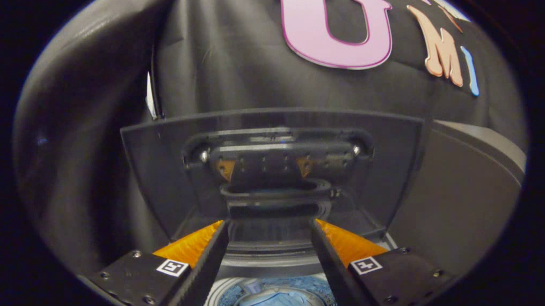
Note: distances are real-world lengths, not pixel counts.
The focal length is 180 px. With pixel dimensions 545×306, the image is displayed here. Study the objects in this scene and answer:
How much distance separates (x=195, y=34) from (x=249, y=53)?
0.14 meters

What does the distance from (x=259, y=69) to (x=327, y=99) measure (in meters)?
0.17

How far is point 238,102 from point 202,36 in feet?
0.69

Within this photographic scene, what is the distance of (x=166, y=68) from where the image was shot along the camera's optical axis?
293 mm

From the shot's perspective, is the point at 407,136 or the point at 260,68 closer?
the point at 407,136

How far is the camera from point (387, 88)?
338 mm

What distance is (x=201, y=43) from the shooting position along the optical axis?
0.973 ft

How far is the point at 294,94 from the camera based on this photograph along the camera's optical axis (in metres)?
0.36

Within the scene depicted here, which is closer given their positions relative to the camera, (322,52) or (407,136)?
(407,136)

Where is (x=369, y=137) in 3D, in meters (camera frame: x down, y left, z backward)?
(-0.018, -0.100, -0.162)

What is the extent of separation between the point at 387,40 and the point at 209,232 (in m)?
0.53

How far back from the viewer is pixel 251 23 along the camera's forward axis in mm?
290

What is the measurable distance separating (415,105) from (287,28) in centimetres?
40.1

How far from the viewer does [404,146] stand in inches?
6.74

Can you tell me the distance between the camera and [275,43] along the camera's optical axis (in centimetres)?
31.3

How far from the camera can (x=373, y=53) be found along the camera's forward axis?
0.982 feet

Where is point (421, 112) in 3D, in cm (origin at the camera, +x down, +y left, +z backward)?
(-13.5, -42.2, -35.3)

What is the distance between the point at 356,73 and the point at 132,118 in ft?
1.64

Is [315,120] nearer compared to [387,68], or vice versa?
[315,120]

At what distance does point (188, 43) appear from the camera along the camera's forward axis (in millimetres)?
277

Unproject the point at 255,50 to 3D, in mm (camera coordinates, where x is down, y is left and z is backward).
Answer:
(-258, 38, -321)
